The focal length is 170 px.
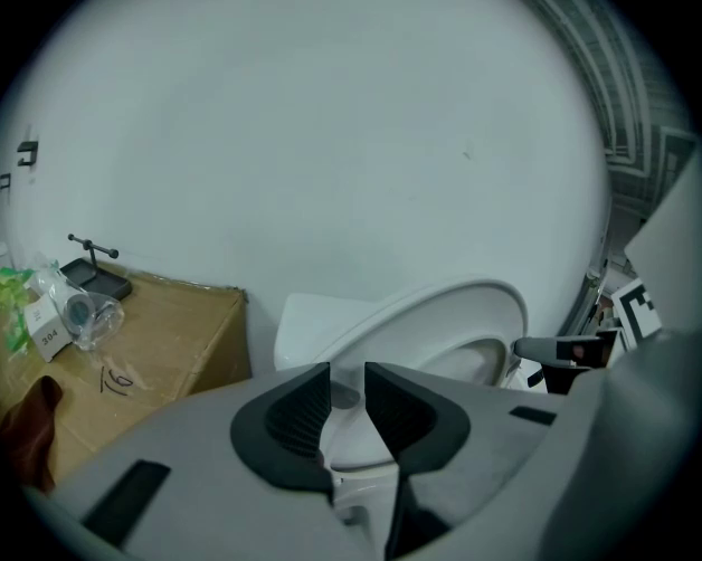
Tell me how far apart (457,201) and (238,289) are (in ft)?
1.609

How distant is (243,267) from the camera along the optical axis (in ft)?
0.930

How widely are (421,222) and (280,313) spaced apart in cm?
34.7

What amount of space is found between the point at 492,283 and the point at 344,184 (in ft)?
0.832

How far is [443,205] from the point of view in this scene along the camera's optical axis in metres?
0.309

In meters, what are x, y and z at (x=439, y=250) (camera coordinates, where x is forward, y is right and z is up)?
(0.349, 0.197, 0.066)

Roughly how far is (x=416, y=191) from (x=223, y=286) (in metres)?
0.420

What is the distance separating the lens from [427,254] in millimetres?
346

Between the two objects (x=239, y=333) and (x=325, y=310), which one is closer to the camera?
(x=325, y=310)

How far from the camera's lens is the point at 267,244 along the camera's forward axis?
0.911ft

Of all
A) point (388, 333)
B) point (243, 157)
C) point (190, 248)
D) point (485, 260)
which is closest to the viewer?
point (388, 333)

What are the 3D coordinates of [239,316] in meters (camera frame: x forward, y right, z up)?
(0.280, -0.209, -0.069)

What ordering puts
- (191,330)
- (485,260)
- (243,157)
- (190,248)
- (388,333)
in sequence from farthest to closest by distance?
(485,260)
(190,248)
(243,157)
(191,330)
(388,333)

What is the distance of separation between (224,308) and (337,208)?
0.261m

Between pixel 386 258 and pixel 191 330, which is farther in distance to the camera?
pixel 386 258

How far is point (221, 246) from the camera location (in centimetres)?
25.8

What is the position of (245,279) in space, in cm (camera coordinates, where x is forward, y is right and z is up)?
(29.5, -20.4, 0.1)

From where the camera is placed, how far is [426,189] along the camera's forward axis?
0.290 meters

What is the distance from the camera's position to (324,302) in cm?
21.6

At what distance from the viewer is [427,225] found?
319 millimetres

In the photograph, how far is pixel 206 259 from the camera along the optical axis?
25.7 cm

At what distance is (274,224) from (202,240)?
0.462 feet

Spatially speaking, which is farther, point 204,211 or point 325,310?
point 204,211
